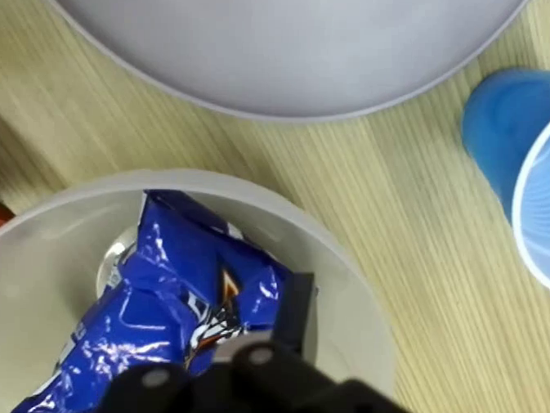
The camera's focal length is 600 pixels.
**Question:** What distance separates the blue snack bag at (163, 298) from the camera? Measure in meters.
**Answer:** 0.279 m

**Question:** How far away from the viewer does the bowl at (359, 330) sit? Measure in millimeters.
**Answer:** 296 mm

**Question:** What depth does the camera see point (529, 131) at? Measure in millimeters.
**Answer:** 225 mm

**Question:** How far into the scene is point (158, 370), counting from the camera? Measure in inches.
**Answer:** 4.4 in

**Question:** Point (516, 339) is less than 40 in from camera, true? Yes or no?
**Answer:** Yes

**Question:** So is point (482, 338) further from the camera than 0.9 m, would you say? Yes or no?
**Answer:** No

